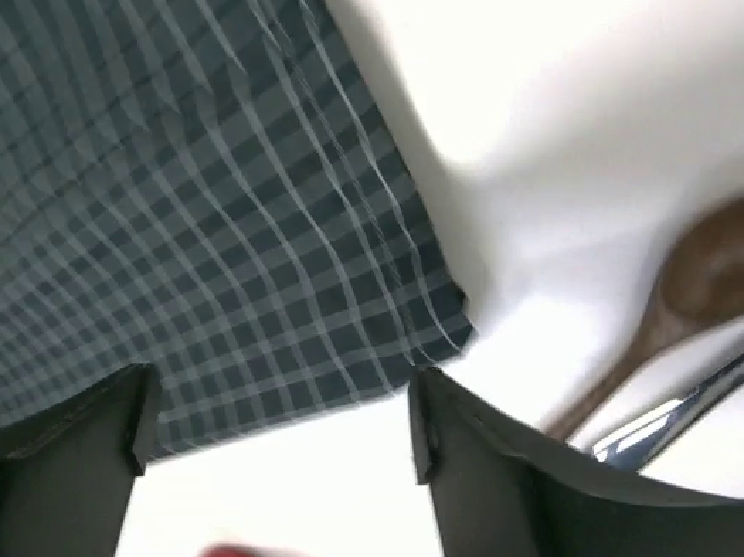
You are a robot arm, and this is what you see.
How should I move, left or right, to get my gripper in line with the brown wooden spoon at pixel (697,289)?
Confirmed: right.
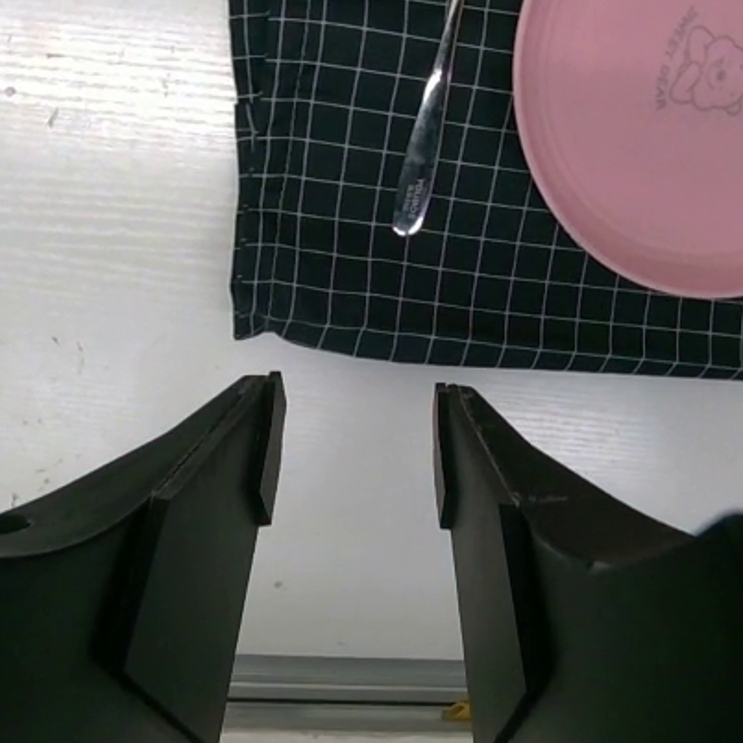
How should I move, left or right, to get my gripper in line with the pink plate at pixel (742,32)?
Confirmed: right.
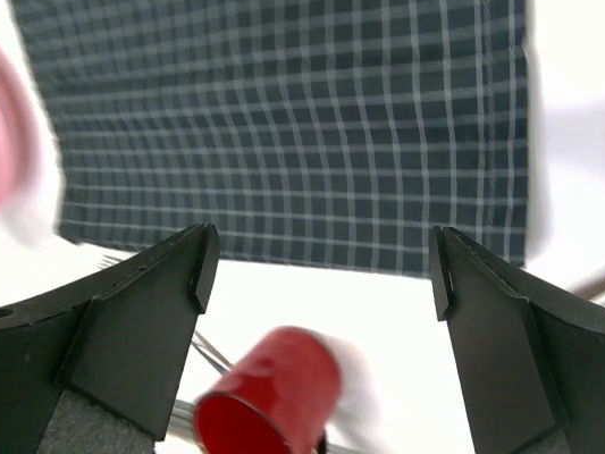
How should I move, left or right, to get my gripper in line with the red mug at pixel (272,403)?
Confirmed: left.
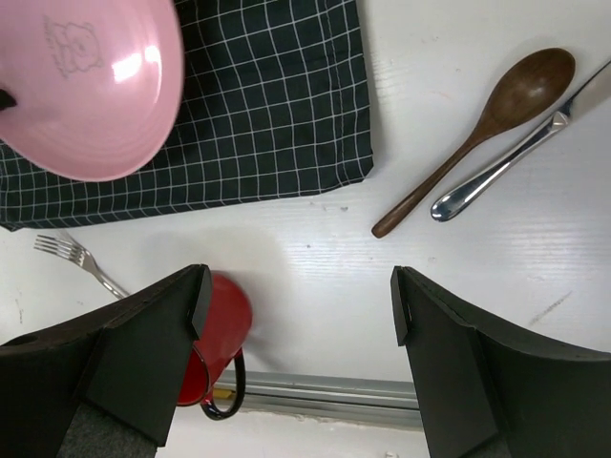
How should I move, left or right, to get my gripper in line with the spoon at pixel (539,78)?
Confirmed: right.
